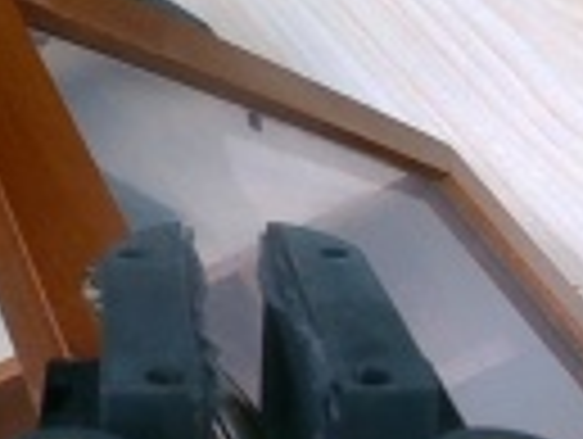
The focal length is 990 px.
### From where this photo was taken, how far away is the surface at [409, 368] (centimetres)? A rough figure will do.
8 centimetres

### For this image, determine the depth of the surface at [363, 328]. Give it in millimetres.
88 millimetres

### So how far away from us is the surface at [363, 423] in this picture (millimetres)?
79 millimetres

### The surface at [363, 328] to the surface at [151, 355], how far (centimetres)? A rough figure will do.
2 centimetres

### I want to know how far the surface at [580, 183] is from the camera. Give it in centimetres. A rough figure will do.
38 centimetres

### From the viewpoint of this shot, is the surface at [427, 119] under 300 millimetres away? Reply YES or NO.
NO

